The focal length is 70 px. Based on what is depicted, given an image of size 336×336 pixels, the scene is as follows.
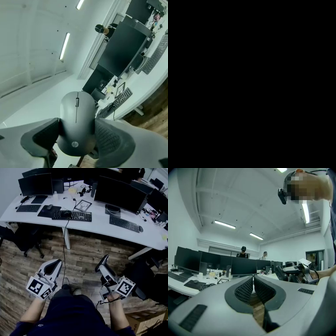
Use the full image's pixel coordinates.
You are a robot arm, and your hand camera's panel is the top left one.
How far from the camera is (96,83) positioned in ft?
4.551

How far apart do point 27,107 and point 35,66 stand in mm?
1756

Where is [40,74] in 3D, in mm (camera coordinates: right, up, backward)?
(-2203, 465, -2953)

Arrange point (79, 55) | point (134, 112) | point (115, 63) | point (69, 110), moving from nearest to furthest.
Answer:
point (69, 110) < point (115, 63) < point (134, 112) < point (79, 55)

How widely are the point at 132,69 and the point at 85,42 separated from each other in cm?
327.6

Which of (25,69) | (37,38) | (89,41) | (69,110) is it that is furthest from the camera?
(89,41)

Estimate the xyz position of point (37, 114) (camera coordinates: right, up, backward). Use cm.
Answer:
(-146.7, -99.2, -171.5)

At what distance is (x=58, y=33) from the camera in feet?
7.823

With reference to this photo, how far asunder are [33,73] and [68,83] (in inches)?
69.96

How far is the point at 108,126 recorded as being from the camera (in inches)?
3.06

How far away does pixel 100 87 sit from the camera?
4.520ft

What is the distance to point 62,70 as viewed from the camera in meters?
4.244

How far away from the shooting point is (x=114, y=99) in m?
0.821

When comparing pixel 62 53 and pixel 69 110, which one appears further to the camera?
pixel 62 53

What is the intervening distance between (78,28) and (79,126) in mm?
4241

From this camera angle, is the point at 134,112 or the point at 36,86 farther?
the point at 36,86

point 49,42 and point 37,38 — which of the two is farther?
point 49,42

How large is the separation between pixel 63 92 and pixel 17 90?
78.40 inches

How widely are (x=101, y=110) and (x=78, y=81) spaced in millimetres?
3152

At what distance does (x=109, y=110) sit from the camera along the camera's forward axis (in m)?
0.703

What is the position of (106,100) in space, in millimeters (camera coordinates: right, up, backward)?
(377, -265, -1065)

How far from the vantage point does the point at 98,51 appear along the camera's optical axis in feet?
12.003

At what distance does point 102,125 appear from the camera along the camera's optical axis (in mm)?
84
